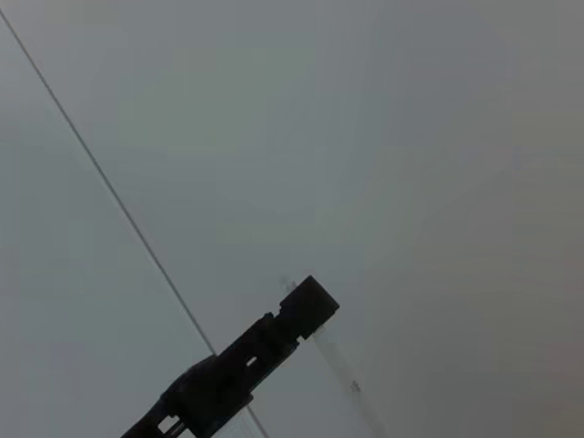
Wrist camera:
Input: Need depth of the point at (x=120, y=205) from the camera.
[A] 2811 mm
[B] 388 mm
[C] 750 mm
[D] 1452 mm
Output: C
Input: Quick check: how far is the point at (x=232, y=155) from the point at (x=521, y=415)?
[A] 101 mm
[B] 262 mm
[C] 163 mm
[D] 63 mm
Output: B
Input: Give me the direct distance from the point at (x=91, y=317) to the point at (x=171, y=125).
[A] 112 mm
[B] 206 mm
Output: B
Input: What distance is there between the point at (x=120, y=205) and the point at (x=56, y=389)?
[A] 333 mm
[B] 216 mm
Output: B
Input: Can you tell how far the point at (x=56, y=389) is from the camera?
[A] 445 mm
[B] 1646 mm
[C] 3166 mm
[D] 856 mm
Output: D
